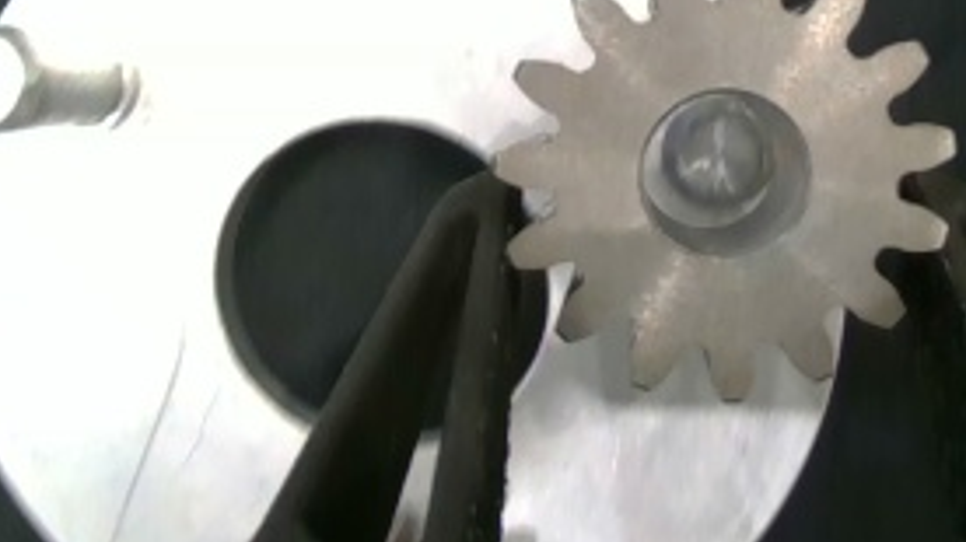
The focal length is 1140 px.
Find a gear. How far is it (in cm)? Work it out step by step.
Location: (722, 162)
Edge pixels: (537, 140), (900, 196)
Apparent size = sqrt((900 - 537)^2 + (196 - 140)^2) = 367 px
Real size ≈ 3.3 cm
Depth = focal length * real size / apparent size = 1140 * 3.3 / 367 = 10.3 cm
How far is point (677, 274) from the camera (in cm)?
10.4
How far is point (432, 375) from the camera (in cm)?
9.4
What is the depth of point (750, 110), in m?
0.102
